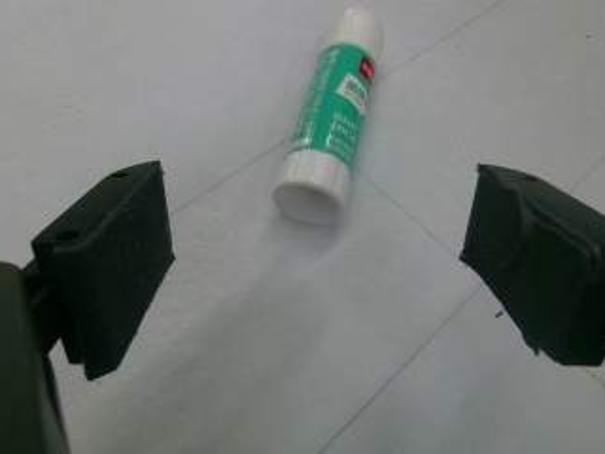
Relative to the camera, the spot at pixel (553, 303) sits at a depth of 79 mm.
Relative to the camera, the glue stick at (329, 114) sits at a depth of 143 mm.
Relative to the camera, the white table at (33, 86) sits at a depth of 171 mm.
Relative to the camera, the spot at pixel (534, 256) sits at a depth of 83 mm.
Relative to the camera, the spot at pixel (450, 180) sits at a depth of 158 mm.
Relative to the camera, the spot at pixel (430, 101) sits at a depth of 178 mm.
